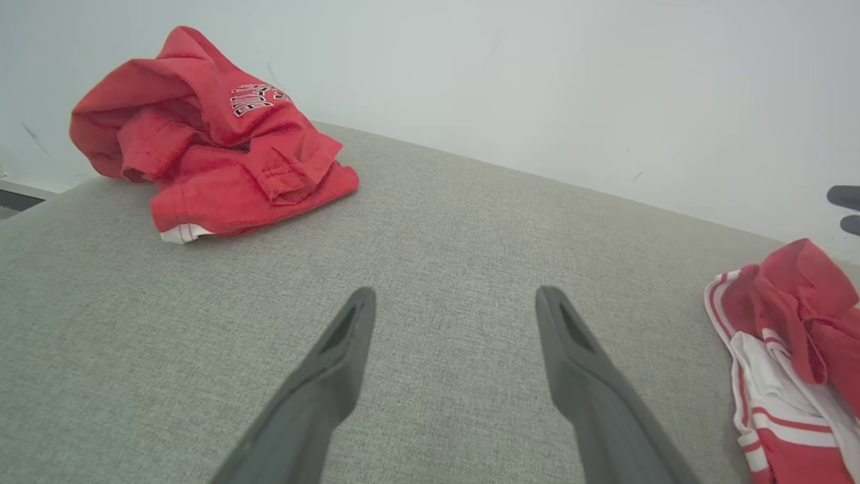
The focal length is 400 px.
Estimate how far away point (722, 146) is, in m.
0.593
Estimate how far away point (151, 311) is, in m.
0.223
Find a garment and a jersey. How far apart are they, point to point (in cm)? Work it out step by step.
Garment: at (820, 385), depth ~ 23.6 cm
Jersey: at (211, 139), depth ~ 27.7 cm
Gap across the image ~ 42.8 cm
Depth gap = 27.7 - 23.6 = 4.1 cm
Distance = sqrt(gap across the image**2 + depth gap**2) = sqrt(42.8**2 + 4.1**2) = 43.0 cm
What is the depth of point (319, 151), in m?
0.323
